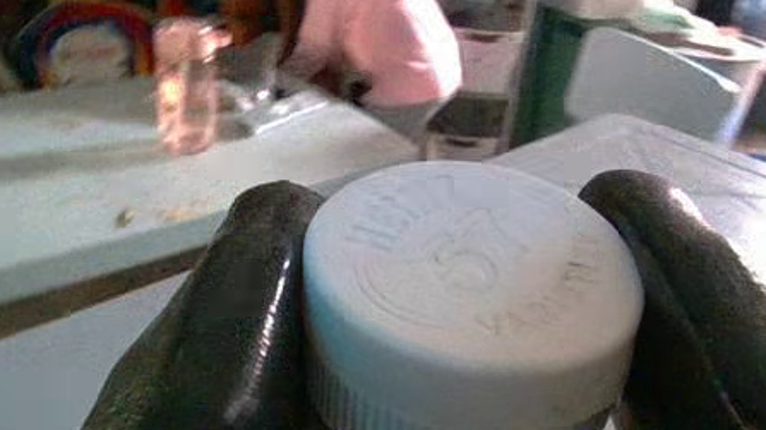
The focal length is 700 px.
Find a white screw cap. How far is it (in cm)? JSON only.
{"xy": [477, 295], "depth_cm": 7.0}
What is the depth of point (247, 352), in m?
0.06
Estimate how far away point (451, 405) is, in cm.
6.4
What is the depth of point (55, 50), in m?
1.27
